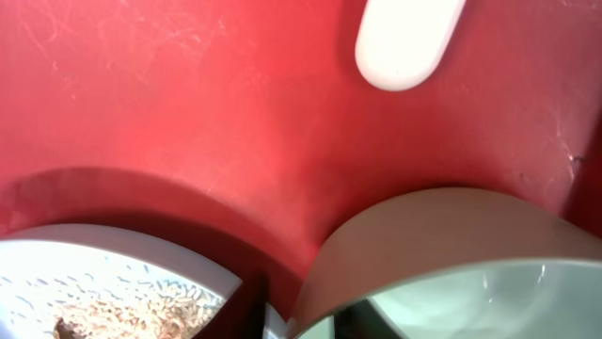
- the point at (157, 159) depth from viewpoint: 0.111 meters.
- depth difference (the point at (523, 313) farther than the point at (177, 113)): 0.024 meters.
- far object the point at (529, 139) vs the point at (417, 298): The point at (417, 298).
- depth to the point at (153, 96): 0.099 meters.
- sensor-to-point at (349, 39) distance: 0.085 meters.
